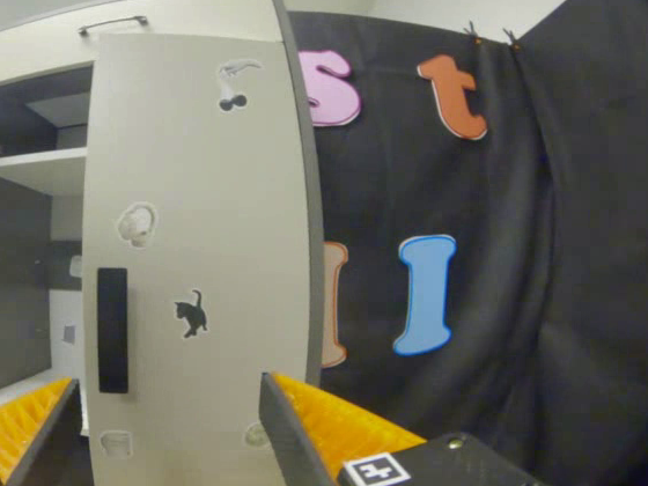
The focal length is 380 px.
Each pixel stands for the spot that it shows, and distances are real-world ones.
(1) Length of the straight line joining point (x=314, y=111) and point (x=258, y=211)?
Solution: About 51 centimetres.
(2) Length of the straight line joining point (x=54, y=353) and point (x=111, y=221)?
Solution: About 53 centimetres.
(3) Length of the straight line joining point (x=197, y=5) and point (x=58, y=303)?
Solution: About 73 centimetres.
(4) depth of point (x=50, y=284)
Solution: Roughly 62 centimetres.
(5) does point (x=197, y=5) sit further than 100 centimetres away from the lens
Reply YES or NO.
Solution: NO
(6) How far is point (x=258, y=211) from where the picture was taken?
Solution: Roughly 42 centimetres.
